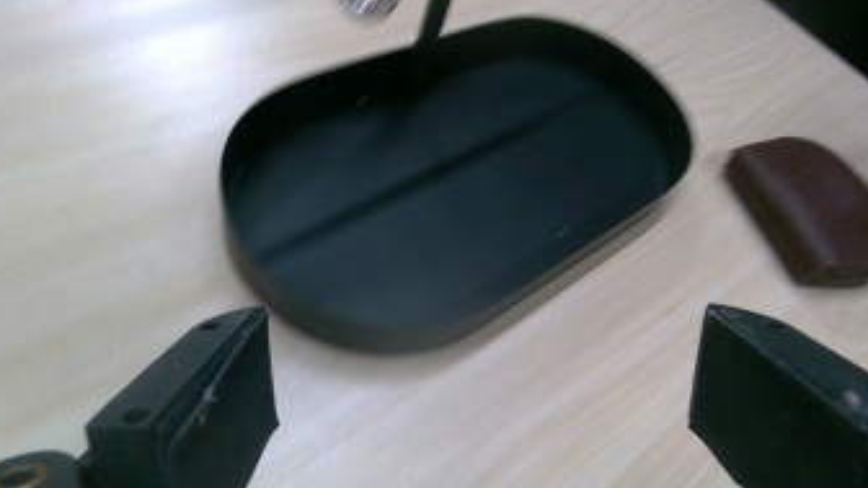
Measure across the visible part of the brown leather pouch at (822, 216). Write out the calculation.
Actual size ≈ 10.5 cm
Edge pixels: (772, 141), (865, 281)
Size in pixels = √((865 - 772)² + (281 - 141)²) = 168 px
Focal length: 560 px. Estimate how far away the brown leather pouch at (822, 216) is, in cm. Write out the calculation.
Distance = focal length · actual size / size in pixels = 560 · 10.5 / 168 = 35.0 cm
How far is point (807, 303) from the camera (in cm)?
33.7
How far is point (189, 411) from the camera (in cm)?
6.9
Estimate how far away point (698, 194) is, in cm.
36.3
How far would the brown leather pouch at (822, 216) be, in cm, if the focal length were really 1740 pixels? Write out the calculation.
Distance = focal length · actual size / size in pixels = 1740 · 10.5 / 168 = 108.8 cm
